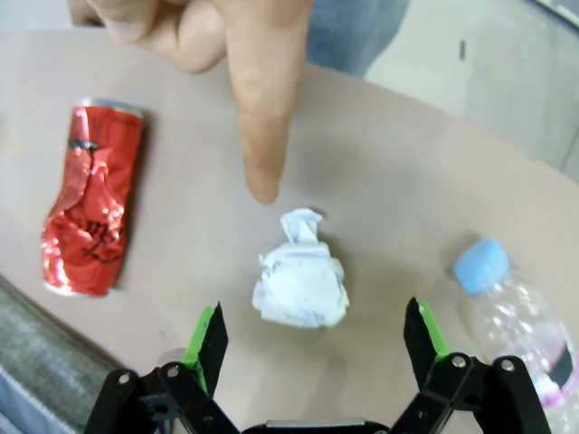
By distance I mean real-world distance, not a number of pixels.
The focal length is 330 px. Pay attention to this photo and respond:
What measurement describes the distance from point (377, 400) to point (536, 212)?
0.553ft

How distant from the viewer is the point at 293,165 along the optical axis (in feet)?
0.66

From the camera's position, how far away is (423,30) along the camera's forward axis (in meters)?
1.01

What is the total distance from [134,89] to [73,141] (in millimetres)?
66

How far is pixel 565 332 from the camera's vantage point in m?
0.14

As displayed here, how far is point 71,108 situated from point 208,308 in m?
0.21

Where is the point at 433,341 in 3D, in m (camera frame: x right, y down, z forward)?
(0.054, 0.044, 0.110)

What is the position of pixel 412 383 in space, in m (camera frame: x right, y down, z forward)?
(0.083, 0.108, 0.195)

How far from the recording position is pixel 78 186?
0.18m

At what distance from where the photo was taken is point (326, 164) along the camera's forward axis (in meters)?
0.20

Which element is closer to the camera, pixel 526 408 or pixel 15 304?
pixel 526 408

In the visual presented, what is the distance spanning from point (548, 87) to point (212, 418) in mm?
1500

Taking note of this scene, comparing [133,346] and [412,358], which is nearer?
[412,358]

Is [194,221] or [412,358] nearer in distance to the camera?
[412,358]

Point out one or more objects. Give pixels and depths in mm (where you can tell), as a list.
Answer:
- clear plastic bottle [516, 312]
- crushed red can [91, 198]: 182 mm
- crumpled white paper ball [300, 290]: 167 mm

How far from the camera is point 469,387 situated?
3.58 inches

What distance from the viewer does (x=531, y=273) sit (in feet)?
0.61

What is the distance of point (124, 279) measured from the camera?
0.714 ft
